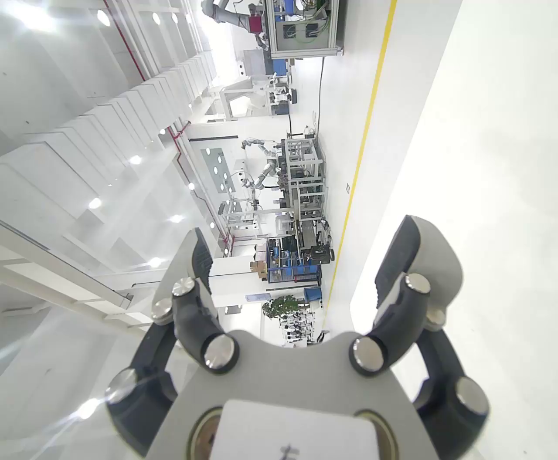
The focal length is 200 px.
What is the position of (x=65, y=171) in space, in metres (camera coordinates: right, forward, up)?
(-2.615, 2.201, 0.497)

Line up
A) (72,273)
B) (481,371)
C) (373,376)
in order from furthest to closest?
(72,273) → (481,371) → (373,376)

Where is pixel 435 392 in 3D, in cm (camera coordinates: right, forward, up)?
(4.5, 6.3, -5.8)

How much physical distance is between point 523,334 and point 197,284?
30.1cm

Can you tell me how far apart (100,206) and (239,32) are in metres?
4.506

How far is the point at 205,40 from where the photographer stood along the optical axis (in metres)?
4.529

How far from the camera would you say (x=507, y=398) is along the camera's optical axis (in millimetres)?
208

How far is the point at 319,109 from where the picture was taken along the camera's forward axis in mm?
3939

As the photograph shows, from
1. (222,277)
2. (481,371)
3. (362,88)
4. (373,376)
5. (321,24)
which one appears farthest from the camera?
(222,277)

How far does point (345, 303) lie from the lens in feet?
11.066

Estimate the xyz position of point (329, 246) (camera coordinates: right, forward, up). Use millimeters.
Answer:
(744, 4317, -693)

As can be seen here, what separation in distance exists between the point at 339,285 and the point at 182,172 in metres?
5.131

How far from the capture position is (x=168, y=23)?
3855mm

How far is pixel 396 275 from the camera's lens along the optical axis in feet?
0.278

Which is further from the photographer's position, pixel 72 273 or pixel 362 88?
pixel 72 273

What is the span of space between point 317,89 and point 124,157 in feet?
11.680

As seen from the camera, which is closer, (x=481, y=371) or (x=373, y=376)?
(x=373, y=376)

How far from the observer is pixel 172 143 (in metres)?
4.848

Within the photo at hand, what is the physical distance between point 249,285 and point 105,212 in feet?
11.919

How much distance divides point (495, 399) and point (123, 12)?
5554 mm

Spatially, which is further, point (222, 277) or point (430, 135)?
point (222, 277)

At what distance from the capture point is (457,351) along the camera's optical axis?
0.273 metres

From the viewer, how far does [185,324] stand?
2.65 inches
